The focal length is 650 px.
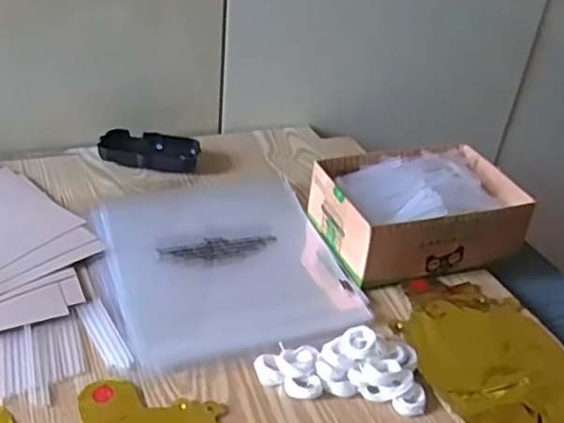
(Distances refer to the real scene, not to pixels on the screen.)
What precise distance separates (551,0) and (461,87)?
0.170m

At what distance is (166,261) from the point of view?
0.610 meters

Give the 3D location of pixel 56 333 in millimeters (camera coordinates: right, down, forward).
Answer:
(-183, 99, 529)

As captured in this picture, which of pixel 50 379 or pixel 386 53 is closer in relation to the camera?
pixel 50 379

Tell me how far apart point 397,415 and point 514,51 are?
653 millimetres

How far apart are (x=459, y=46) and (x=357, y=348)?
57.5 cm

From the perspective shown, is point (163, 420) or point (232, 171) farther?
point (232, 171)

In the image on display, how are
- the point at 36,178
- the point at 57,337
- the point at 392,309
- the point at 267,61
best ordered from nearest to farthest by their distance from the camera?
the point at 57,337
the point at 392,309
the point at 36,178
the point at 267,61

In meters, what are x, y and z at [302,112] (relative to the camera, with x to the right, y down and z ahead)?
(0.028, -0.134, 0.894)

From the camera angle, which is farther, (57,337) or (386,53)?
(386,53)

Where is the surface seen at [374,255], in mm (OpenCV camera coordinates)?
(83, 39, 586)

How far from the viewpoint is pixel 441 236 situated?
1.982ft

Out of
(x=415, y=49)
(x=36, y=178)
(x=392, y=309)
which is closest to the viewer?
(x=392, y=309)

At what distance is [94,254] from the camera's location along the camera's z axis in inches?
24.04

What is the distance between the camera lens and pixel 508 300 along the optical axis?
24.13 inches

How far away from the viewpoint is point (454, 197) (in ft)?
2.112

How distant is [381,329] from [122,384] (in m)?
0.220

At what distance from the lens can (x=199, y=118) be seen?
0.867 metres

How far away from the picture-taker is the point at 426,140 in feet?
3.255

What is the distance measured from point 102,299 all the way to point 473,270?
1.171 ft

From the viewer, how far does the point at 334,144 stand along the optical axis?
0.856 meters

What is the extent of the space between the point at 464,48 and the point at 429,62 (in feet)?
0.175

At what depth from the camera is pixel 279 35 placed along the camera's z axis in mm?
828
